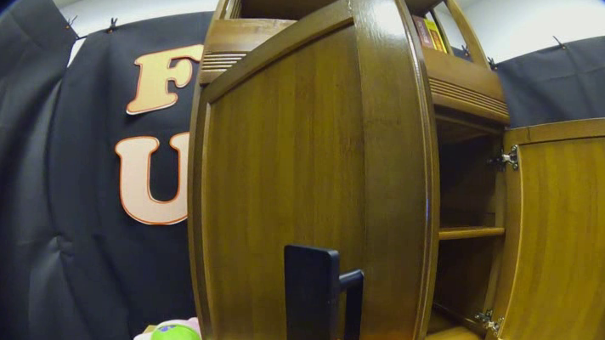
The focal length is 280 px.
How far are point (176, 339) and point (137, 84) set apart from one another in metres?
0.319

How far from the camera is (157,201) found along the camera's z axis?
265mm

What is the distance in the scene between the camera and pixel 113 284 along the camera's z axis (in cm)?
24.0

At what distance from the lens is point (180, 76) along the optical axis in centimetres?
29.3

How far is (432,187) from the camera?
0.280 feet

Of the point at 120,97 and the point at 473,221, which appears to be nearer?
the point at 473,221

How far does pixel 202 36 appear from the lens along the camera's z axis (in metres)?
0.316

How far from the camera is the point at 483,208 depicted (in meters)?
0.166

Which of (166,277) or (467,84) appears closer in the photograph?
(467,84)

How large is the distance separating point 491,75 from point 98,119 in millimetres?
397

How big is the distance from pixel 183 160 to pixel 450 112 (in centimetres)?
25.4

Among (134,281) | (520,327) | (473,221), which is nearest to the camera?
(520,327)

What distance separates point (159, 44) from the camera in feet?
0.985

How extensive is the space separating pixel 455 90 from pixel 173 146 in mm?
268

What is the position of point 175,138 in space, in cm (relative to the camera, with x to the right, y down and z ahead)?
(-13.9, -4.4, 27.8)

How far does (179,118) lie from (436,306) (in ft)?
1.149

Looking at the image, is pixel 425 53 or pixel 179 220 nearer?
pixel 425 53

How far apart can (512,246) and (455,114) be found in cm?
10.3

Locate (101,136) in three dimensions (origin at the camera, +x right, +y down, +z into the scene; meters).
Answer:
(-0.238, -0.060, 0.262)

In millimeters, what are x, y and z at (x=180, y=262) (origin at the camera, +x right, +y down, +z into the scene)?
(-138, 111, 264)

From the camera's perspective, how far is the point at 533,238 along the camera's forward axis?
11.9cm

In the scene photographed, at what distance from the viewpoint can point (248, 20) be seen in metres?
0.158

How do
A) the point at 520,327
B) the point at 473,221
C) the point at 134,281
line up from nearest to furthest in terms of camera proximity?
the point at 520,327 → the point at 473,221 → the point at 134,281
